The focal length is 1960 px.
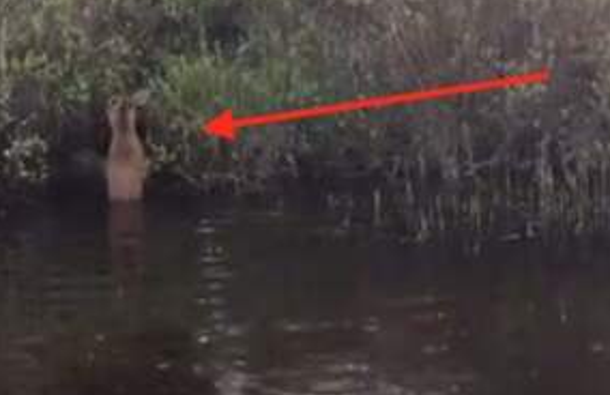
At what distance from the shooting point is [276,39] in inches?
649

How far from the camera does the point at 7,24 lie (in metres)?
15.6

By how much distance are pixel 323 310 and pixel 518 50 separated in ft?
12.2

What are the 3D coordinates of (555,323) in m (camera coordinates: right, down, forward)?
(1.45, 0.73, 11.55)

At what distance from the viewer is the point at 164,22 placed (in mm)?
17498

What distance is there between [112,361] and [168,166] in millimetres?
5684

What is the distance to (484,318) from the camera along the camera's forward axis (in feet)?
38.2

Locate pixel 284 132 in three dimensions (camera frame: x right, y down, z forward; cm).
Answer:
(-17, -54, 1602)

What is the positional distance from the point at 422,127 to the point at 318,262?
2240 mm

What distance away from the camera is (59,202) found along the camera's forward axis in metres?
15.7

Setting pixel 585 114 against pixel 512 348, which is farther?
pixel 585 114

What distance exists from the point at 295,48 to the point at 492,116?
2209mm

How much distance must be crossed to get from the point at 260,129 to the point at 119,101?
121 cm

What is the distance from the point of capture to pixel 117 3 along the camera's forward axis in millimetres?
16829

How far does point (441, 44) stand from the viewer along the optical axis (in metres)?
15.0

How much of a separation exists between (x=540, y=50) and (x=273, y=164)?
271 centimetres

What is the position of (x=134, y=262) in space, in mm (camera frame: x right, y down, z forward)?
(-1170, 450, 13398)

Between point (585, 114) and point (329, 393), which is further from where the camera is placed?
point (585, 114)

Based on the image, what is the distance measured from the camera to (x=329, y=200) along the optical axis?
51.1ft

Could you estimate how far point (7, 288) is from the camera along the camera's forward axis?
12.7m

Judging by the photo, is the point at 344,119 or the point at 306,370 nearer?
the point at 306,370
